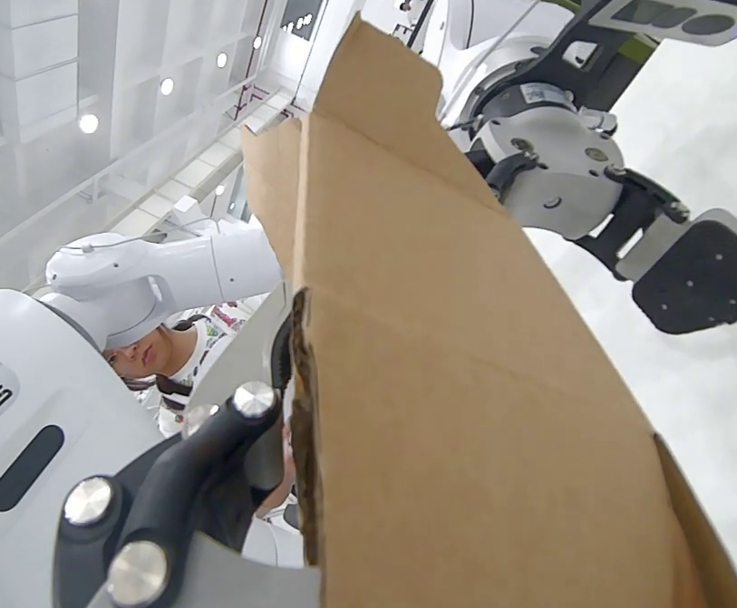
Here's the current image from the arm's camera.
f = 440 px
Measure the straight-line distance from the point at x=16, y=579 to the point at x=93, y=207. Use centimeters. Around 583.2cm.
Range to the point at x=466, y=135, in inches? That's 9.6in.
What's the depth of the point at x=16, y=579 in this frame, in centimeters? Approximately 28.4cm.
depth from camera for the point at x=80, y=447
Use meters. Close to 0.340m.
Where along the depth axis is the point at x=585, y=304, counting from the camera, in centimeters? Approximately 42.9cm.
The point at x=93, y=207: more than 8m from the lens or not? no
